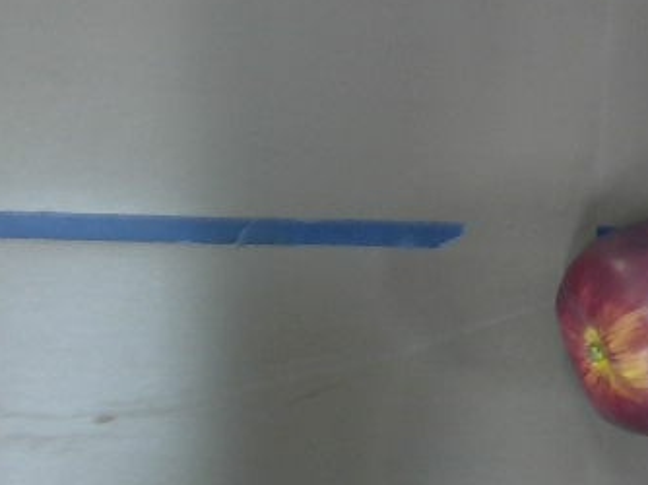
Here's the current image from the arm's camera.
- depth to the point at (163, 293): 13 in
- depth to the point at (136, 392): 14 in
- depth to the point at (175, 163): 13 in
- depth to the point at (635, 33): 13 in
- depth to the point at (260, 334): 13 in
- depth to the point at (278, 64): 13 in
